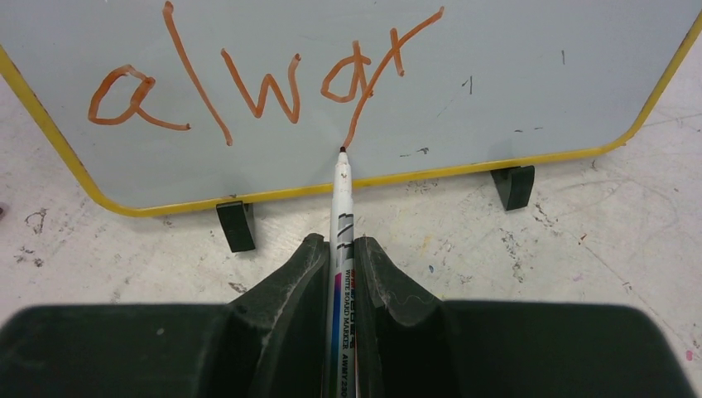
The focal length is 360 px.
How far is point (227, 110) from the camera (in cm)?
15.5
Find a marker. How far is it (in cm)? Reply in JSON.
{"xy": [339, 364], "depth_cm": 10.7}
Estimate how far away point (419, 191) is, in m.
0.220
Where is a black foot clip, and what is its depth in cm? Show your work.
Position in the image: (512, 178)
Edge pixels: (497, 191), (532, 185)
Apparent span = √((532 − 497)² + (191 − 185)²) = 36 px
Real span ≈ 2.0 cm
Depth = focal length × real span / apparent span = 360 × 2.0 / 36 = 20.0 cm
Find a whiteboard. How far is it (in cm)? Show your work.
Position in the image: (525, 87)
Edge pixels: (27, 107), (650, 107)
Apparent span = 650 − 27 = 623 px
Real span ≈ 28.8 cm
Depth = focal length × real span / apparent span = 360 × 28.8 / 623 = 16.6 cm
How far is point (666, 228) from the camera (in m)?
0.219
